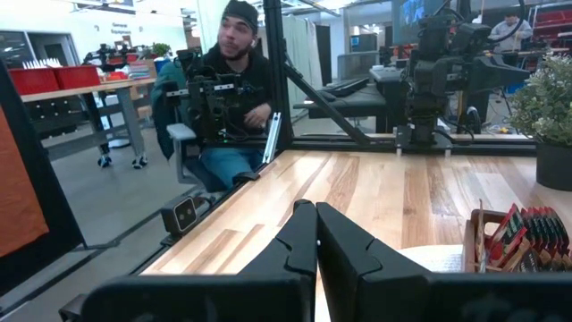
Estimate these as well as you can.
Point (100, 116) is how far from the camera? 3.22 metres
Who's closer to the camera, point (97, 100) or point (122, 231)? Point (122, 231)
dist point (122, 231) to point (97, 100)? 2.04 metres
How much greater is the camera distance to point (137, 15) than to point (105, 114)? 1.04 metres
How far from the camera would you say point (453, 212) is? 0.44 metres
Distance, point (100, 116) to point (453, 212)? 3.69 metres
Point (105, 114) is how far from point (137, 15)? 1.94 metres
